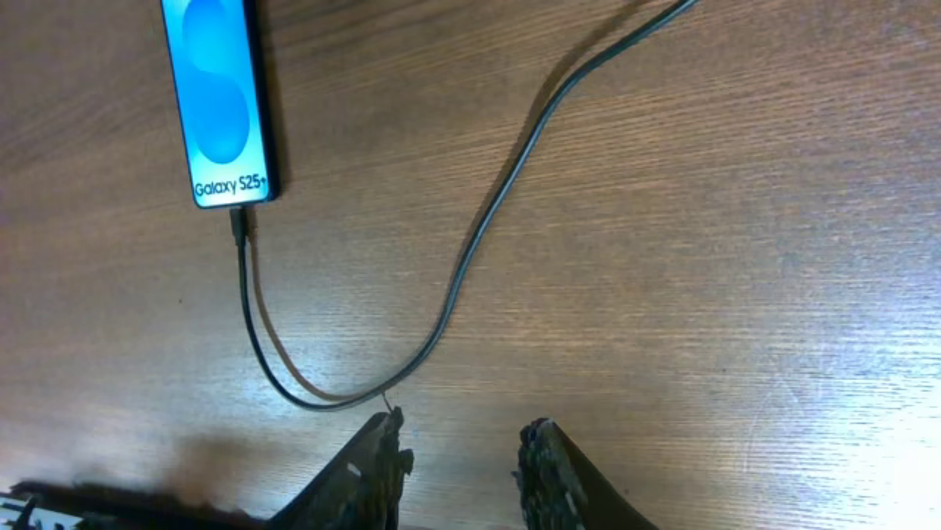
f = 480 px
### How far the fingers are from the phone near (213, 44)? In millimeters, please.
I estimate 312 millimeters.

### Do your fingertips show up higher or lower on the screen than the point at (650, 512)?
In the photo, the fingertips appear higher than the point at (650, 512).

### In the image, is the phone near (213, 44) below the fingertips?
No.

